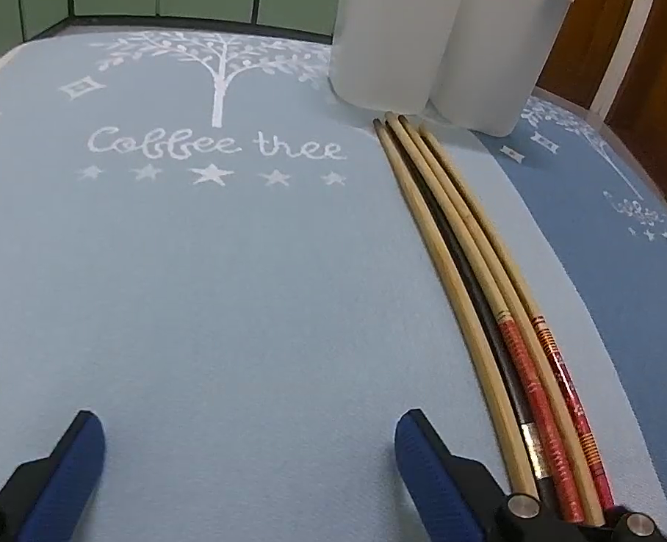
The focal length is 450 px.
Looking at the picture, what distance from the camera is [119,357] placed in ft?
0.415

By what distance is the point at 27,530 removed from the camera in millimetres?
56

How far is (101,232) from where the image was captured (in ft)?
0.525

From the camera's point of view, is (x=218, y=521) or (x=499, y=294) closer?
(x=218, y=521)

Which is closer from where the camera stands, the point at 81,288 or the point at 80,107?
the point at 81,288

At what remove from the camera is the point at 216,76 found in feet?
0.915

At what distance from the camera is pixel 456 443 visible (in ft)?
0.446

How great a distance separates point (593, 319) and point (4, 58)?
443mm

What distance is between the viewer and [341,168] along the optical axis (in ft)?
0.746

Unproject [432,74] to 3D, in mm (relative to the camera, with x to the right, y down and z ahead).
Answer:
(71, -131, 280)

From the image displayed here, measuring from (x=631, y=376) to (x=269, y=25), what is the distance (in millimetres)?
2113

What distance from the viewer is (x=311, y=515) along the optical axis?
0.109 meters

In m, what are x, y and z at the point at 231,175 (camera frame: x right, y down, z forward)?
(-0.046, -0.045, 0.203)

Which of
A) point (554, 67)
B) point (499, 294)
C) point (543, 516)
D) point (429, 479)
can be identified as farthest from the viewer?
point (554, 67)

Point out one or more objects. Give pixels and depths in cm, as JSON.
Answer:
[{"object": "white two-compartment holder", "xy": [441, 31], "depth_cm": 25.3}, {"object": "light blue mat", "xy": [103, 310], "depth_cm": 13.7}]

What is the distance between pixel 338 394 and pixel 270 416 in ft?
0.076

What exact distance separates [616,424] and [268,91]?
26.9 cm

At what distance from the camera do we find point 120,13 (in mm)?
1772
